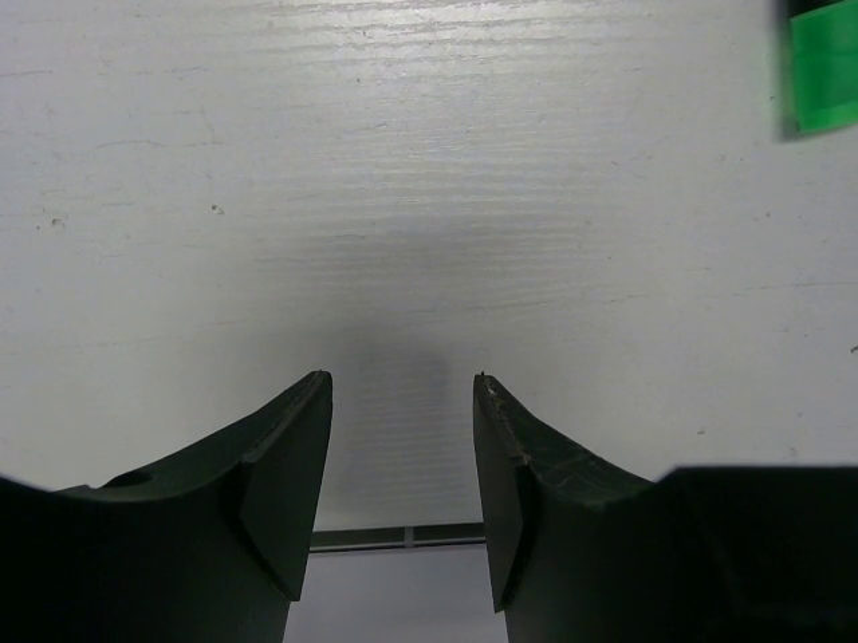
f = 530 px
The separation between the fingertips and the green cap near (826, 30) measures 15.1 centimeters.
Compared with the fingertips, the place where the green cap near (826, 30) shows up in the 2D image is higher.
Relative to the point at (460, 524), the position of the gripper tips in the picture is higher.
